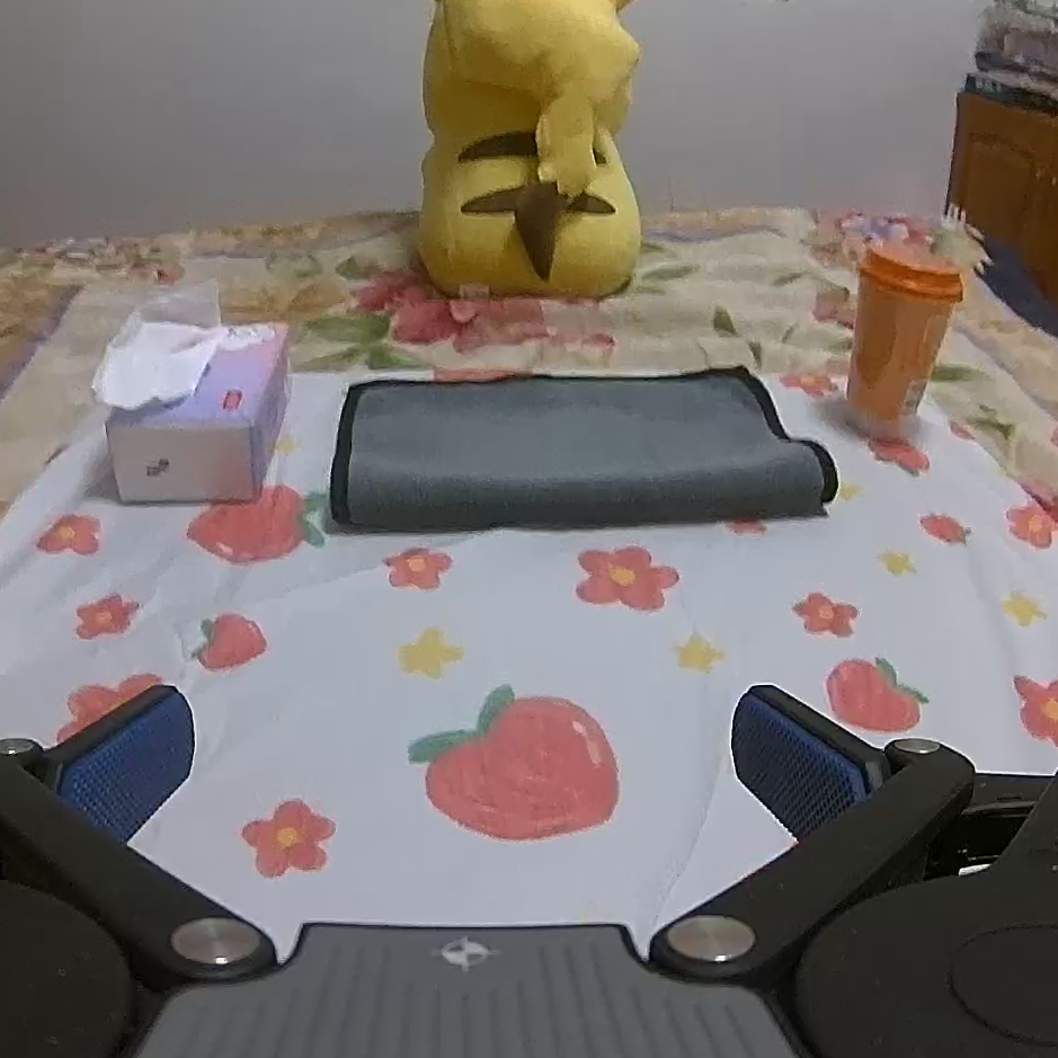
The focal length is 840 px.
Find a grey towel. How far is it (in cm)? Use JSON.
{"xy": [526, 449], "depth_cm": 51.8}
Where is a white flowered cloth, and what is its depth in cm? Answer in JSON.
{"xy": [482, 729], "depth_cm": 34.5}
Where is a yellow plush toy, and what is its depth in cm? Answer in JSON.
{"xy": [526, 58], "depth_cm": 71.5}
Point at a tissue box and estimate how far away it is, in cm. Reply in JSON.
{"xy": [201, 449], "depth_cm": 47.2}
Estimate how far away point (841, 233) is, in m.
1.083
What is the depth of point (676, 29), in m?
1.616
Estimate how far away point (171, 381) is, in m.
0.484
